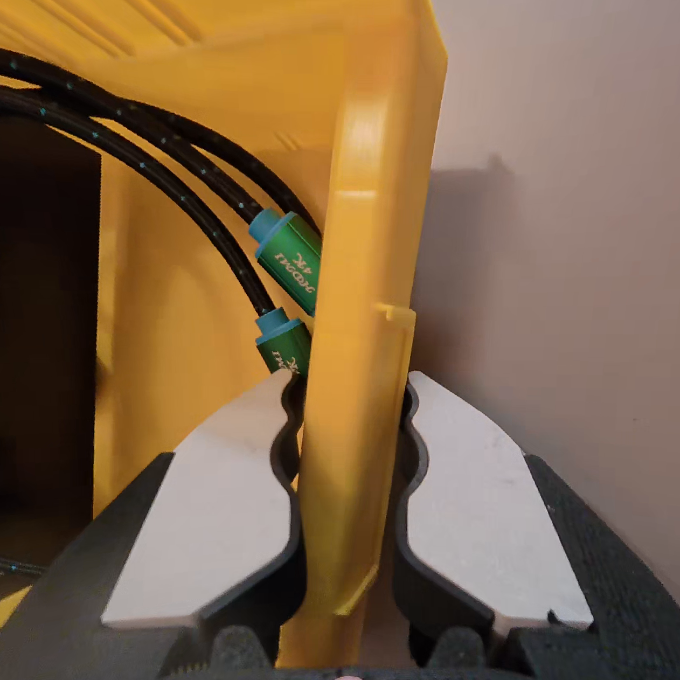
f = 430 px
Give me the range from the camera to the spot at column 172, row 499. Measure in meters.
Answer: 0.079 m.
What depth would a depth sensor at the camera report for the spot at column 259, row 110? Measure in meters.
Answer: 0.141 m.
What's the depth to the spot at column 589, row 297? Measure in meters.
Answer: 0.124 m.
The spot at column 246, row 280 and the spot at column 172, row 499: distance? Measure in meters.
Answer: 0.079 m.
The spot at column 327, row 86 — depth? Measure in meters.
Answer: 0.123 m.
